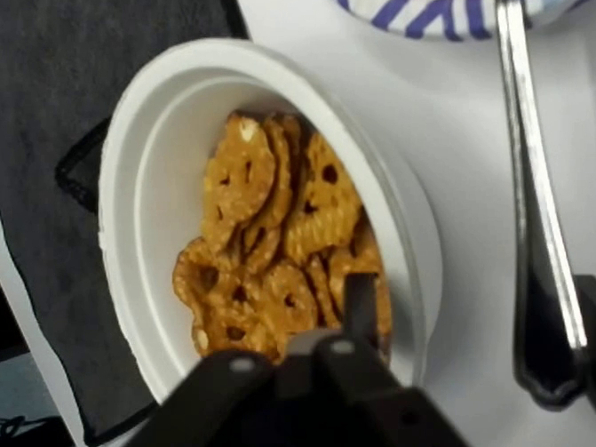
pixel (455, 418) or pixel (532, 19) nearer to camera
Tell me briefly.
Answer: Pretty sure it's pixel (532, 19).
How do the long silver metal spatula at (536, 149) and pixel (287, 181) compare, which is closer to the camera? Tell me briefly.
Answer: The long silver metal spatula at (536, 149) is closer.
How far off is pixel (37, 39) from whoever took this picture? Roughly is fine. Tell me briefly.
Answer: The depth is 40 cm.
